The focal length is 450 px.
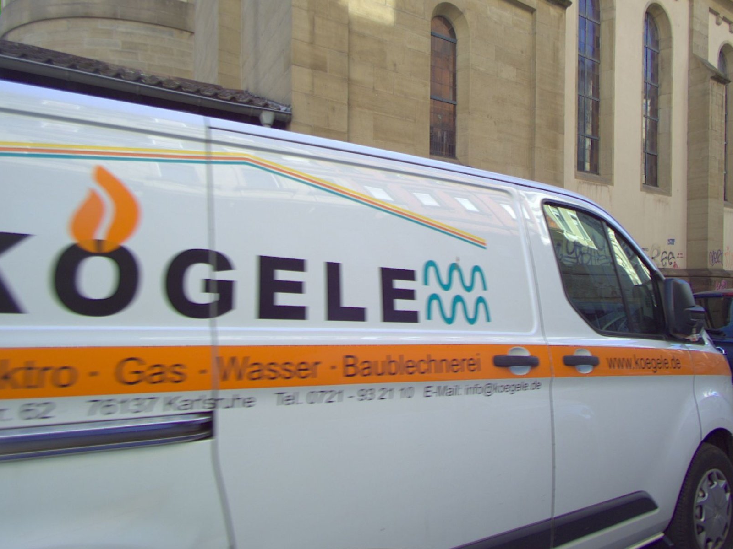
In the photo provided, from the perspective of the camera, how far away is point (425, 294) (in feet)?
4.99

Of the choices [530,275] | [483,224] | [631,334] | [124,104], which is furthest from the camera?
[631,334]

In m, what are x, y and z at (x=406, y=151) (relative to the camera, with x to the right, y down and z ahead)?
(0.14, -0.42, 1.61)

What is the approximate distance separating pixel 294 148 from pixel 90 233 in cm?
55

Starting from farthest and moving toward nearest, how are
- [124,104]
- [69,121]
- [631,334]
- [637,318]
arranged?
[637,318], [631,334], [69,121], [124,104]

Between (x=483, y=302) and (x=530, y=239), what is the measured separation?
0.41 metres

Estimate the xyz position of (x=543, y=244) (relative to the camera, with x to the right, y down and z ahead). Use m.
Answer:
(0.75, -0.12, 1.88)

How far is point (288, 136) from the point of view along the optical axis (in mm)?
1431

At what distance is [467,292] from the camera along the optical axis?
1.39 metres

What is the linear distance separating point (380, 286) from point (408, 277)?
0.13 m

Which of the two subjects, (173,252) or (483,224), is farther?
(483,224)

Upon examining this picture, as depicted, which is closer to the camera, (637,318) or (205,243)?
(205,243)

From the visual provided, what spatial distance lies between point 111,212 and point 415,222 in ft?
2.78

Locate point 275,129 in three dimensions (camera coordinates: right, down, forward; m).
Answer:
(-0.28, -0.44, 1.42)

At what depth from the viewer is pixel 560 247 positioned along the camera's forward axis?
1.88m

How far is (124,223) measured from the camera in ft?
3.96

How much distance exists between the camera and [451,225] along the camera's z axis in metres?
1.46

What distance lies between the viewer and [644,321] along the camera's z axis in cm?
222

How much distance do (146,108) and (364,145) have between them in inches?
24.6

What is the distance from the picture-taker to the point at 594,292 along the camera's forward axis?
1.86 metres

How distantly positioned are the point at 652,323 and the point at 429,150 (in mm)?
1576

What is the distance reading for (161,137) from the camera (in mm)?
1210
